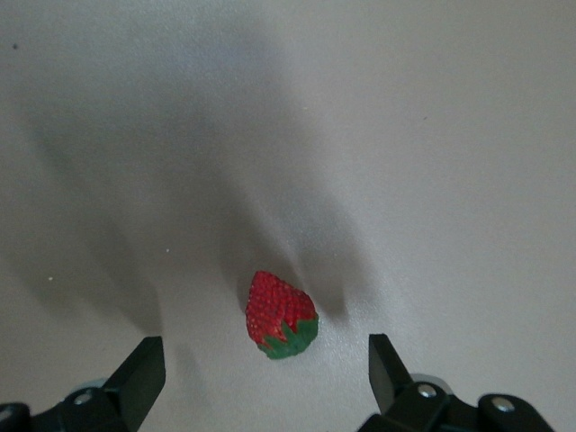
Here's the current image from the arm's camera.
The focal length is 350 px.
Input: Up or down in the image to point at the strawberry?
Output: up
